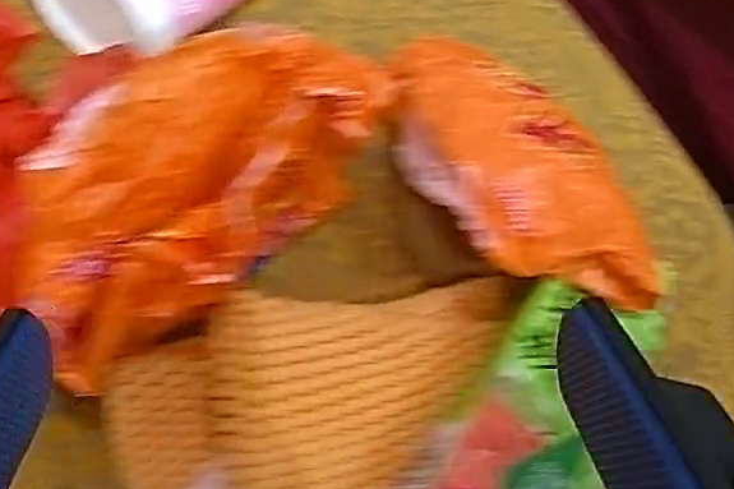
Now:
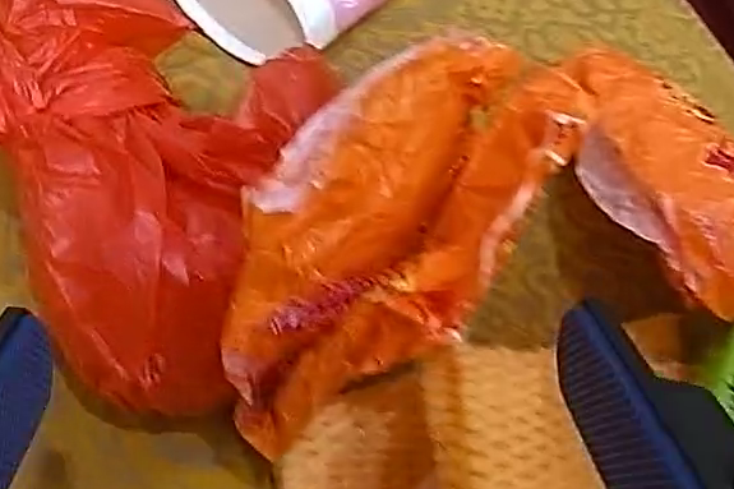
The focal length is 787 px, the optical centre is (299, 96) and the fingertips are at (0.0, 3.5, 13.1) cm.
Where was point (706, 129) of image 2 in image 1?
[526, 103]
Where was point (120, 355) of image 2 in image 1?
out of view
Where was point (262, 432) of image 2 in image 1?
[74, 372]
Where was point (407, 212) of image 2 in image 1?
[190, 178]
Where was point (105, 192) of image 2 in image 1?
out of view
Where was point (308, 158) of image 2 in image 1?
[84, 130]
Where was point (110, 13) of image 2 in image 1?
out of view
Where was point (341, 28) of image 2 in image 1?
[186, 31]
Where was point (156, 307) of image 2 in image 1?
out of view
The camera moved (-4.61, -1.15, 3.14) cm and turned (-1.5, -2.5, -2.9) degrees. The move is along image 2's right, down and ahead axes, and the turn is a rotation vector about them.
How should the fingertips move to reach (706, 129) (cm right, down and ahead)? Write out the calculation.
In image 1: (526, 103)
Lens distortion: too large to triangulate
Depth ≈ 24.5 cm
Right of the camera ≈ 14.0 cm
Down from the camera ≈ 1.1 cm
Offset = (right, down, depth) - fingertips = (14.0, 1.1, 24.5) - (0.0, 3.5, 13.1) = (14.0, -2.4, 11.4) cm
Would closing now pinch that exact spot? no
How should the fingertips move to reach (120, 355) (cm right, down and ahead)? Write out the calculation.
In image 1: out of view, so can't triangulate
Depth ≈ 17.3 cm
Right of the camera ≈ -4.2 cm
Down from the camera ≈ 6.0 cm
Offset = (right, down, depth) - fingertips = (-4.2, 6.0, 17.3) - (0.0, 3.5, 13.1) = (-4.2, 2.5, 4.2) cm
Would closing now pinch that exact spot? no
